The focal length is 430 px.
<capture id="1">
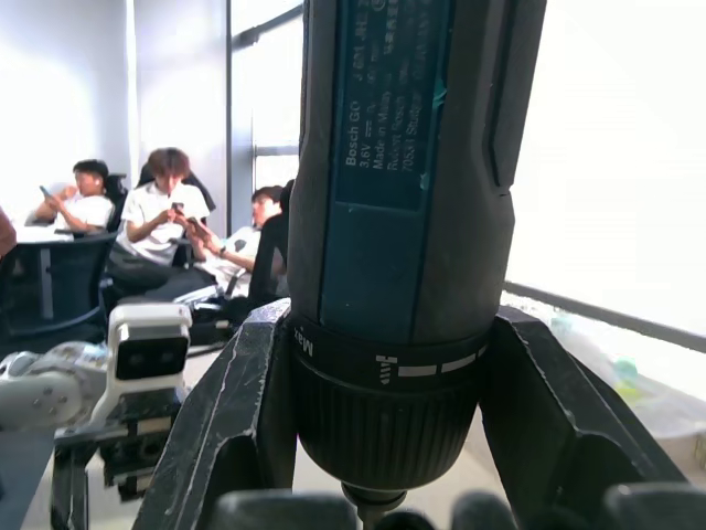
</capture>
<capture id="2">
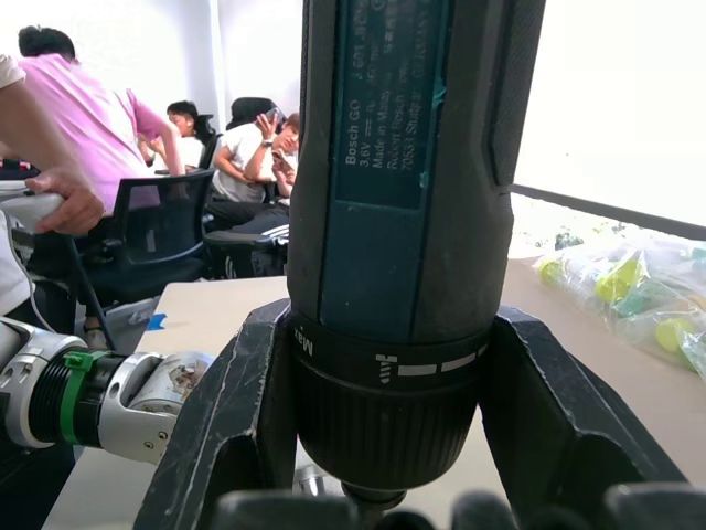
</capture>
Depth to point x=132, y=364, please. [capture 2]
262 mm

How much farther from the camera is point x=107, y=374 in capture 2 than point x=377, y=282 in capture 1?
188 mm

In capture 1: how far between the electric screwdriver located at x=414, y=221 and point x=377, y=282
11 mm

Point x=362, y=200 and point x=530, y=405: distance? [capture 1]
40 mm

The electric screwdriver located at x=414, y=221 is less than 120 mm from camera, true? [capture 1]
yep

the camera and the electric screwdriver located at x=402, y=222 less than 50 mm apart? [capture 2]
nope

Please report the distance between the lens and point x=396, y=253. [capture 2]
64 mm

